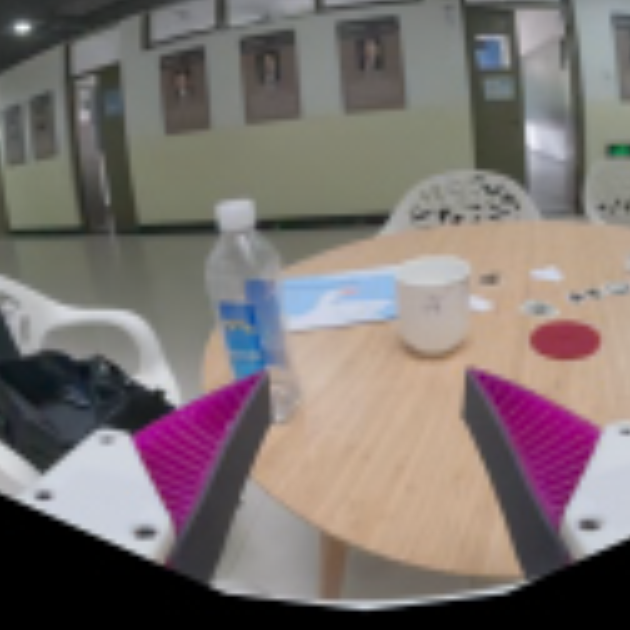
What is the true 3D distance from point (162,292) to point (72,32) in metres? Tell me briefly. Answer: Best guess: 3.42 m.
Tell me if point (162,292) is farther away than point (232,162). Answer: no
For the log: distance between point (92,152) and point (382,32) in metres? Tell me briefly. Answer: The distance is about 3.81 m.
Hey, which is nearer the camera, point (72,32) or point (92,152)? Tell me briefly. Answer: Point (72,32) is the nearer one.
